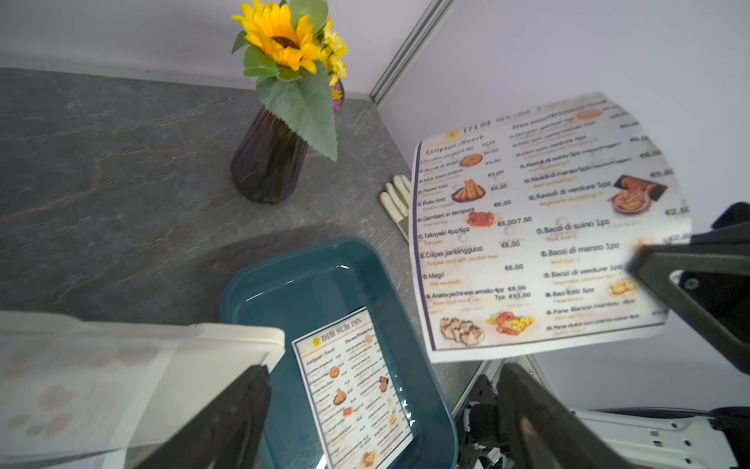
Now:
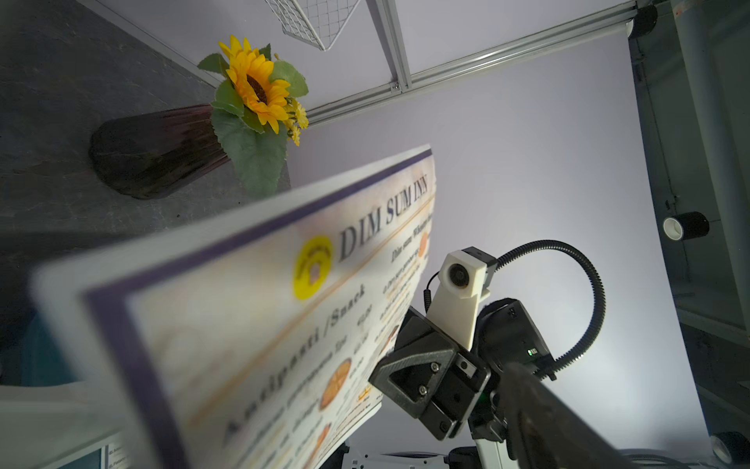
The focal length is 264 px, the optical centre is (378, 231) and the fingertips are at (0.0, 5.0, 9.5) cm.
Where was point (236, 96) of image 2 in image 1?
[265, 57]
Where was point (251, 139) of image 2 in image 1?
[297, 94]
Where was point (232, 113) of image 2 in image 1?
[270, 77]
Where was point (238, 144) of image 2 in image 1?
[285, 103]
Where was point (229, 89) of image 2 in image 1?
[256, 53]
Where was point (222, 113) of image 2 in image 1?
[263, 81]
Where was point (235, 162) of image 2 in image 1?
[288, 121]
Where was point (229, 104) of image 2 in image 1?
[259, 66]
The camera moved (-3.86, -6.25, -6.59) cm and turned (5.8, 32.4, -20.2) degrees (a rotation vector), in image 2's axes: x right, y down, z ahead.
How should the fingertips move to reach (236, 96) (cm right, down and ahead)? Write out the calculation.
Match in image 1: (265, 57)
Lens distortion: small
Corrected for the turn = (265, 57) rotated by (-5.8, -32.4, 20.2) degrees = (138, -40)
Shift in y = -40 − 96 = -136 px
Pixels from centre = -40 − 231 = -271 px
Depth = (focal length × move down − pixels from centre × move ahead) ÷ shift = (264 × (-6.25) − (-271) × (-6.59)) ÷ (-136) = (-1650 − 1785.89) ÷ (-136) = -3435.89 ÷ (-136) = 25.3 cm
Right of the camera ≈ -13.6 cm
Down from the camera ≈ -12.1 cm
Offset = (right, down, depth) − fingertips = (-13.6, -12.1, 25.3) − (0.0, 5.0, 9.5) = (-13.6, -17.1, 15.8) cm
Between the fingers? no
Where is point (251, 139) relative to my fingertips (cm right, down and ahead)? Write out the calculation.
Match in image 1: (297, 94)
Lens distortion: small
Corrected for the turn = (297, 94) rotated by (-5.8, -32.4, 20.2) degrees = (167, 30)
Shift in y = 30 − 139 = -109 px
Pixels from centre = 30 − 231 = -201 px
Depth = (focal length × move down − pixels from centre × move ahead) ÷ shift = (264 × (-6.25) − (-201) × (-6.59)) ÷ (-109) = (-1650 − 1324.59) ÷ (-109) = -2974.59 ÷ (-109) = 27.3 cm
Right of the camera ≈ -13.1 cm
Down from the camera ≈ -8.9 cm
Offset = (right, down, depth) − fingertips = (-13.1, -8.9, 27.3) − (0.0, 5.0, 9.5) = (-13.1, -13.9, 17.8) cm
Between the fingers? no
